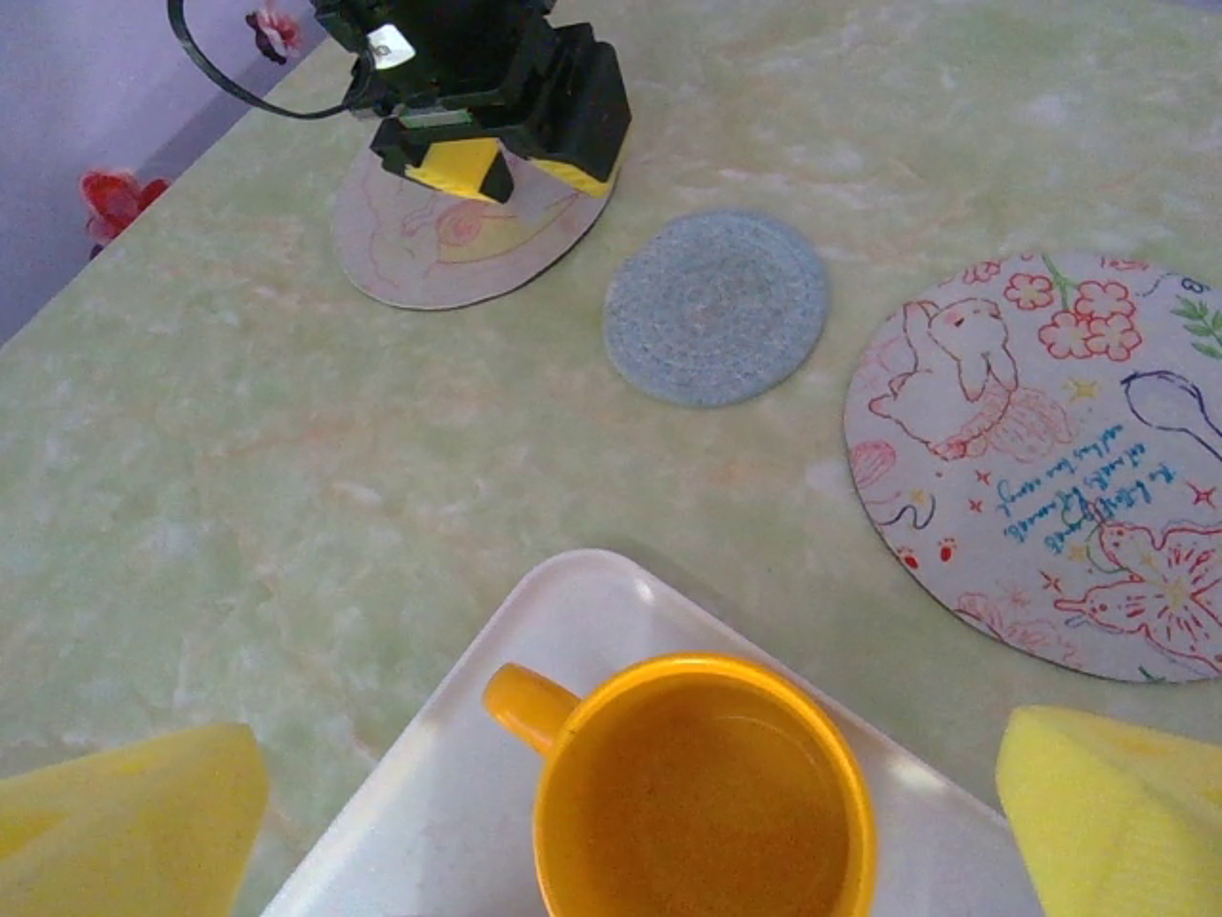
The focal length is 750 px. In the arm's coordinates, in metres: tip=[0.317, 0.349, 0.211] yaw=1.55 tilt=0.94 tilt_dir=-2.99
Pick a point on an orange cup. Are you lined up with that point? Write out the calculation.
Orange cup: pixel (695, 801)
Spot straight below the gripper: (760, 812)
Gap right in the picture ≈ -0.022 m
Gap up in the picture ≈ 0.004 m
Picture right, in the arm's axes = (cos(yaw), sin(yaw)) = (cos(1.55), sin(1.55)) = (0.021, 1.000)
Picture up, in the arm's axes = (-sin(yaw), cos(yaw)) = (-1.000, 0.021)
Move = gap right × picture right + gap up × picture up = -0.022 × (0.021, 1.000) + 0.004 × (-1.000, 0.021) = (-0.004, -0.022) m
Goal = tip + move = (0.317, 0.349) + (-0.004, -0.022) = (0.313, 0.327) m
Length of the move = √((-0.004)² + (-0.022)²) = 0.022 m
Lined up (within 0.02 m)? 0.022 ≥ 0.02, so no
